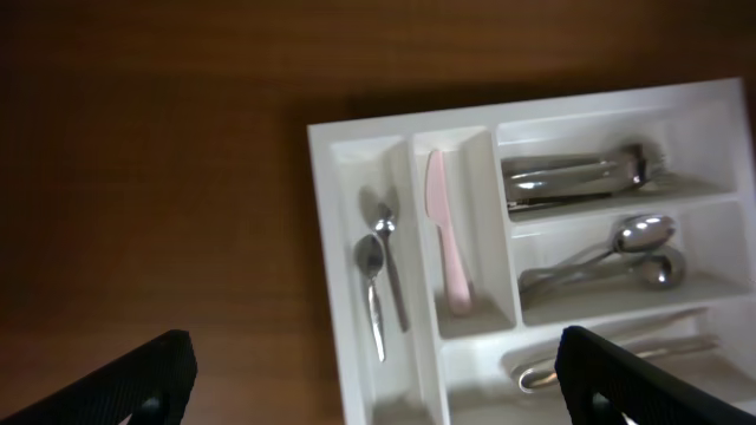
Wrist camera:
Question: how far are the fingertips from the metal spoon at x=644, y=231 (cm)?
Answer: 41.2 centimetres

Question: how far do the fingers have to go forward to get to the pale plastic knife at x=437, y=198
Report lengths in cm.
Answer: 30.4 centimetres

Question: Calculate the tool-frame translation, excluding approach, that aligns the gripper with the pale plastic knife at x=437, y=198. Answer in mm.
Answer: right: 62 millimetres, down: 94 millimetres

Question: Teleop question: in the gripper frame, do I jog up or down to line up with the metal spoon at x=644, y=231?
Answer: down

